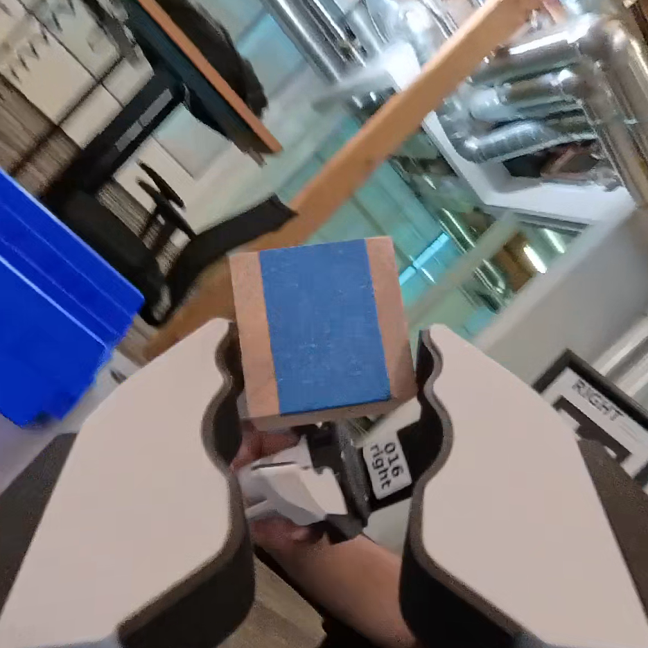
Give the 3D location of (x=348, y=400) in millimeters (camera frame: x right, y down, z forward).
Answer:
(6, 18, 125)

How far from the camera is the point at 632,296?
3321mm

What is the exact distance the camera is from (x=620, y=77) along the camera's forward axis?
2452 millimetres

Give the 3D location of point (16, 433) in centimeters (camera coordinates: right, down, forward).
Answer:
(-23.9, 8.9, 43.5)

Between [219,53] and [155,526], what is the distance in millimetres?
1855

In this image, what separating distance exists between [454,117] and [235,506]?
4.543 metres

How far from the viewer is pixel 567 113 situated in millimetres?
3414

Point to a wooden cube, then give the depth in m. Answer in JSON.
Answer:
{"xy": [319, 338], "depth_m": 0.129}

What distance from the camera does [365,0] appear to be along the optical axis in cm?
476.4

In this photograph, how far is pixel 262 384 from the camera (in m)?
0.126

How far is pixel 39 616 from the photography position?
0.206 ft

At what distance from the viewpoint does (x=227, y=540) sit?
7.2cm

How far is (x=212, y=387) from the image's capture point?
10.4 cm
